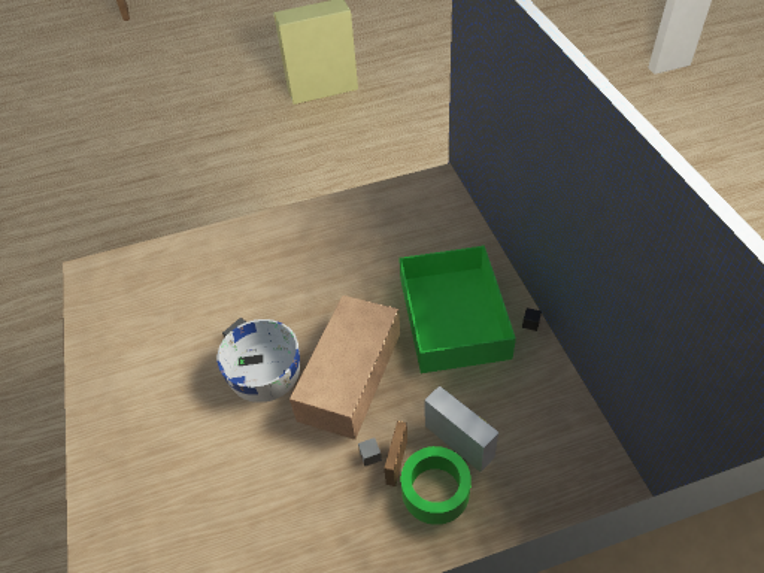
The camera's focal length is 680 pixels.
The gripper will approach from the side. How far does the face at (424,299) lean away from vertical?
90 degrees
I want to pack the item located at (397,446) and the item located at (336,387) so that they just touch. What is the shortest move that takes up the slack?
68 mm
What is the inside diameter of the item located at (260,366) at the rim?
137 mm
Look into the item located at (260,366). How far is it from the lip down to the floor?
61 mm
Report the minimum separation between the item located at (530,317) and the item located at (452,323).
36 mm
